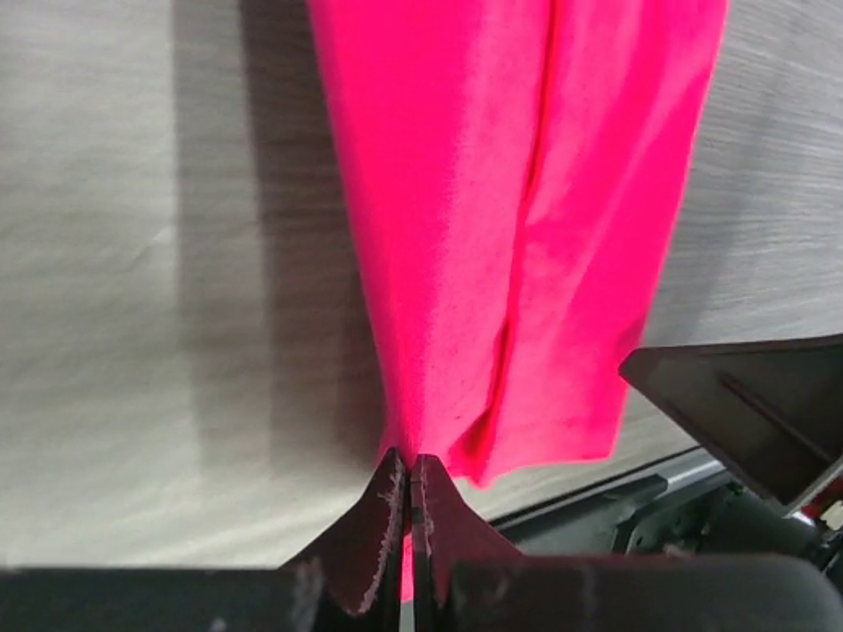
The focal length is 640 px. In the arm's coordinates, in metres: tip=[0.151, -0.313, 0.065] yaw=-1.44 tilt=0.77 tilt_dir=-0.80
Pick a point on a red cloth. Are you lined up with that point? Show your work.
Red cloth: pixel (516, 133)
Where the gripper would land if lowered straight down: (297, 390)
Error right in the picture ≈ 0.075 m
Error up in the picture ≈ 0.069 m
Picture right, in the arm's axes = (cos(yaw), sin(yaw)) = (cos(-1.44), sin(-1.44)) = (0.130, -0.991)
Picture up, in the arm's axes = (-sin(yaw), cos(yaw)) = (0.991, 0.130)
Move = error right · picture right + error up · picture up = 0.075 · (0.130, -0.991) + 0.069 · (0.991, 0.130) = (0.078, -0.065) m
Goal = tip + move = (0.151, -0.313) + (0.078, -0.065) = (0.229, -0.378) m
Length of the move = √(0.078² + (-0.065)²) = 0.102 m
Lined up (within 0.02 m)? 0.102 ≥ 0.02, so no
